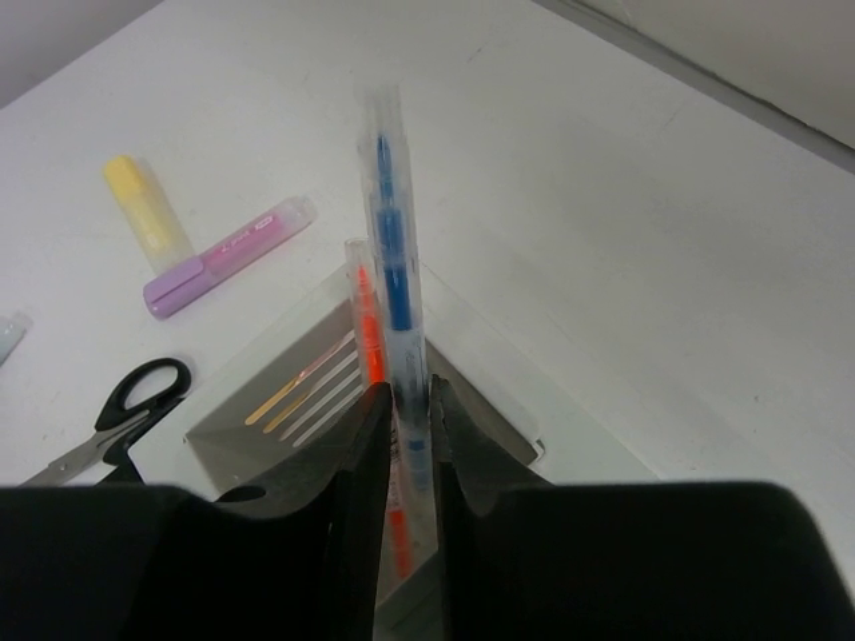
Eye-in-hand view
Suppose a sheet of paper hides the photo's right half. Would most of the scissors at column 120, row 426 be hidden?
=> no
Measured horizontally, which is nearer the right border of the photo: the orange pen at column 366, row 323 or the scissors at column 120, row 426?
=> the orange pen
Switching sharp focus from the orange pen at column 366, row 323 to the scissors at column 120, row 426, should the focus distance move nearer or farther?
=> farther
With view-space z negative in front of the camera, would the scissors at column 120, row 426 or the orange pen at column 366, row 323 have a z of smaller magnitude? Answer the scissors at column 120, row 426 or the orange pen at column 366, row 323.
=> the orange pen
